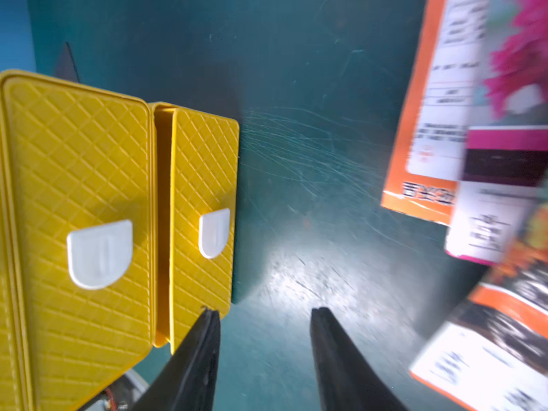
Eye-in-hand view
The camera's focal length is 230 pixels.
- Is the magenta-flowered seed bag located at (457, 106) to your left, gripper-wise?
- no
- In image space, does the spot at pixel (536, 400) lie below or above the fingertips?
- below
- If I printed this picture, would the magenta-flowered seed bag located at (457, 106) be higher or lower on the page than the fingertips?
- higher
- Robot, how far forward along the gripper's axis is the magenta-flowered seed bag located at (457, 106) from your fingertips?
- 7.5 centimetres
